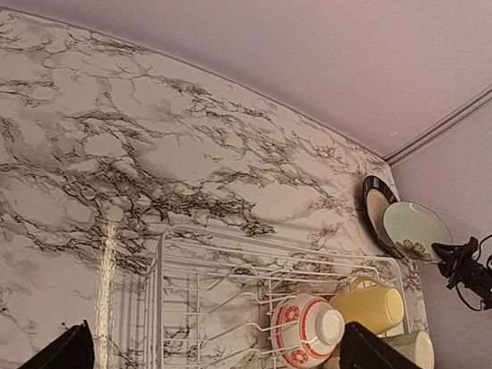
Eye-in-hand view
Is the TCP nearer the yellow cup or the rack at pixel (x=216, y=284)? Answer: rack
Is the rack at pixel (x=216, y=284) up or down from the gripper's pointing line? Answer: down
